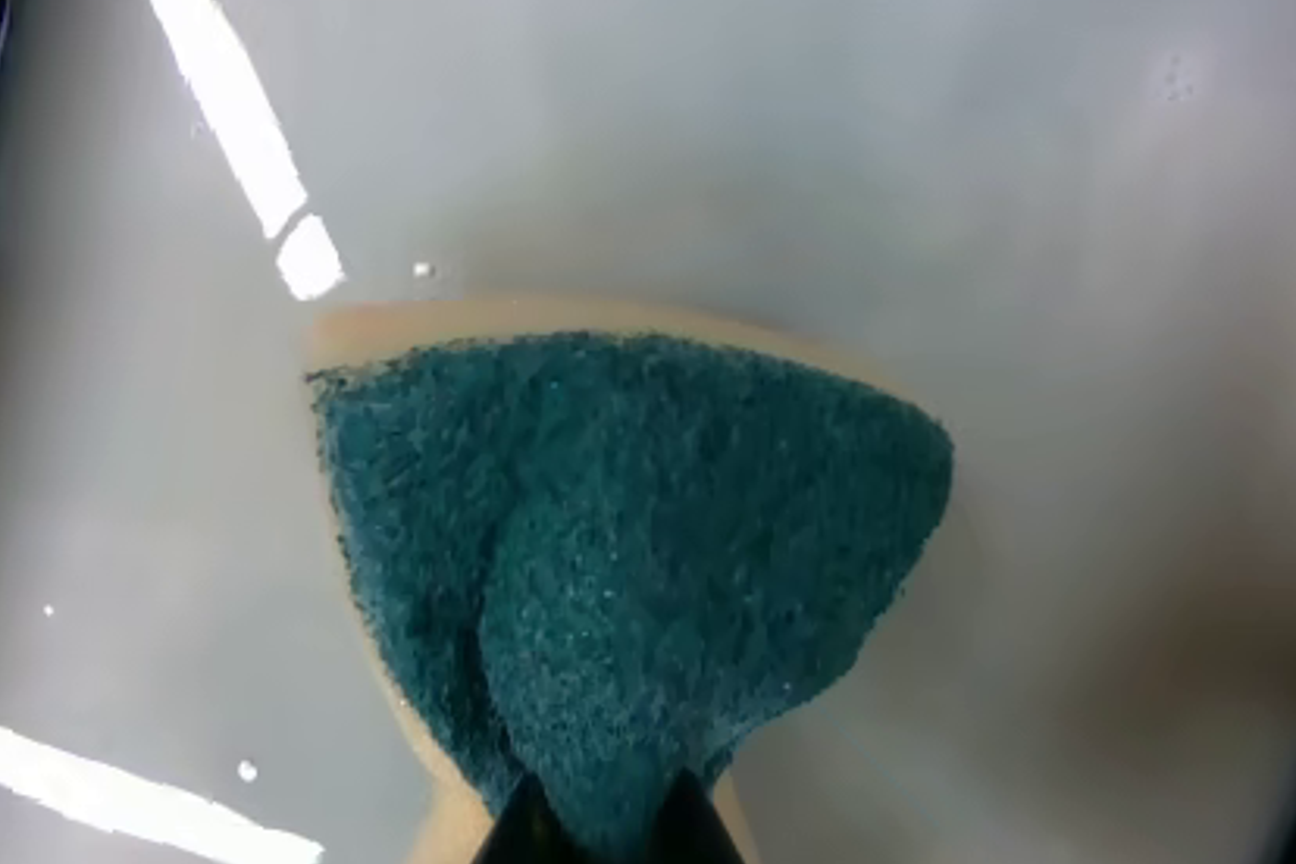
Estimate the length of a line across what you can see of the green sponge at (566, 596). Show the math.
Actual size ≈ 5.2 cm
Opposite edges: (319, 441), (764, 720)
Apparent size = √((764 − 319)² + (720 − 441)²) = 525 px
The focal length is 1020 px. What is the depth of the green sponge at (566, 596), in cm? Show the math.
Depth = focal length × actual size / apparent size = 1020 × 5.2 / 525 = 10.1 cm
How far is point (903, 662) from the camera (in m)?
0.12
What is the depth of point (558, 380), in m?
0.10
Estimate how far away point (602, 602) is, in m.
0.10
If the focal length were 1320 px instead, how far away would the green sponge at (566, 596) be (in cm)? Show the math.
Depth = focal length × actual size / apparent size = 1320 × 5.2 / 525 = 13.1 cm
